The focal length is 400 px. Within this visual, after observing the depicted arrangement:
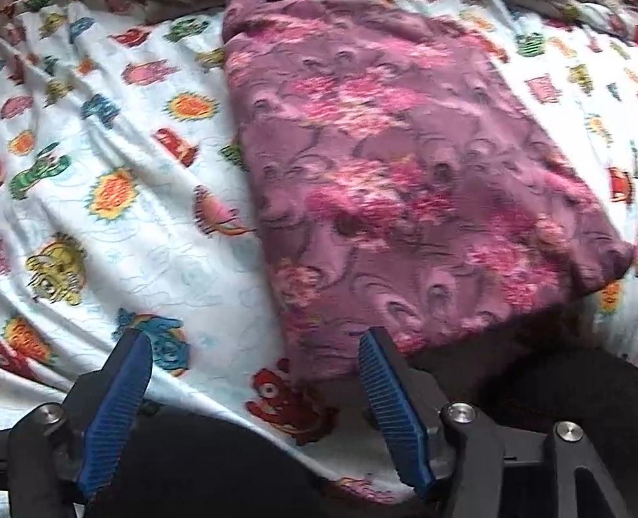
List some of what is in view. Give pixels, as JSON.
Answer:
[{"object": "purple floral garment", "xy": [410, 191]}, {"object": "cartoon-print sheet", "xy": [30, 210]}]

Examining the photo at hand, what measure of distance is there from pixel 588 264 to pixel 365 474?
176mm

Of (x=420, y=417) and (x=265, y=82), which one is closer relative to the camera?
(x=420, y=417)

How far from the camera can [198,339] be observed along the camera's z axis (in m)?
0.20

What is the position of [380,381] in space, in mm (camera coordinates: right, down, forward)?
(16, 31, 96)

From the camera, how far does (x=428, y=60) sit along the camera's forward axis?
273 mm

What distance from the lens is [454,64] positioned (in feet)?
0.91

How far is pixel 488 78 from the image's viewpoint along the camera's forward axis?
272 millimetres

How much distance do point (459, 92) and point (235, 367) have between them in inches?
9.17

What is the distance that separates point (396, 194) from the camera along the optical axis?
20.6 cm

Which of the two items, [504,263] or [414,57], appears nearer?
[504,263]

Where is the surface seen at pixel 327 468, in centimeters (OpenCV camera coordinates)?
(0.8, 11.6, 20.0)

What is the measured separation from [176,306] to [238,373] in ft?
0.16

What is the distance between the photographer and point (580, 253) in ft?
0.66

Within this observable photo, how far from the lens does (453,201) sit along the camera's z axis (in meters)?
0.21

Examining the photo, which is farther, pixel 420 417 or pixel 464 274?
pixel 464 274

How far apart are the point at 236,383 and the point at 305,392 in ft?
0.12

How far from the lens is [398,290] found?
18.8cm
